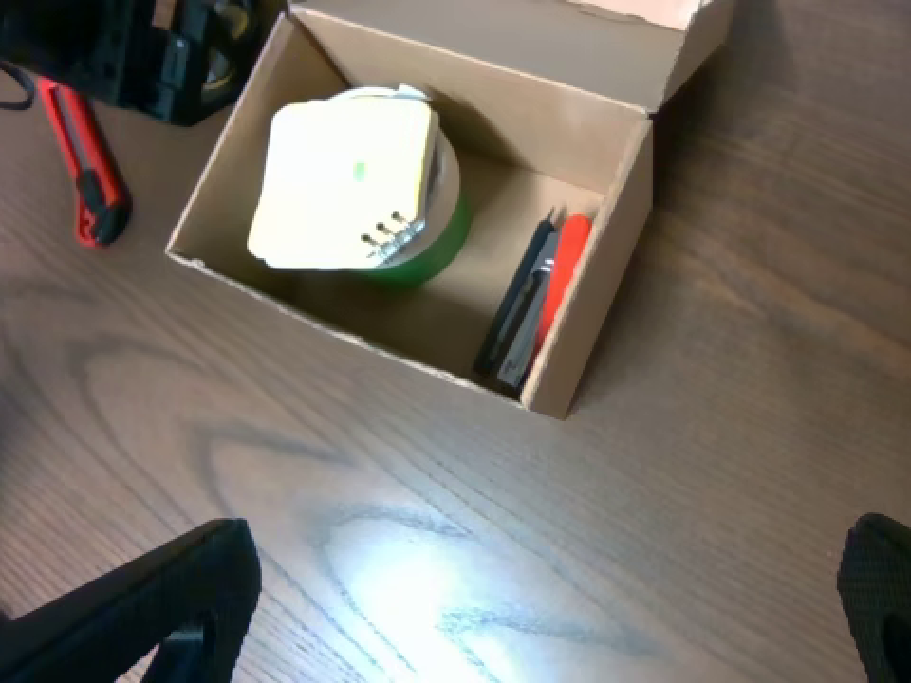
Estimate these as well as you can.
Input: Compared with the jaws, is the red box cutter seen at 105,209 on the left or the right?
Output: Left.
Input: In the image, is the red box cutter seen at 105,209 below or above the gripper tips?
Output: The red box cutter seen at 105,209 appears above the gripper tips in the image.
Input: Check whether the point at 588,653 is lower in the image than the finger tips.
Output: Yes.
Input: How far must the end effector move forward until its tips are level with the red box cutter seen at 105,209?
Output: The red box cutter seen at 105,209: 33 cm.
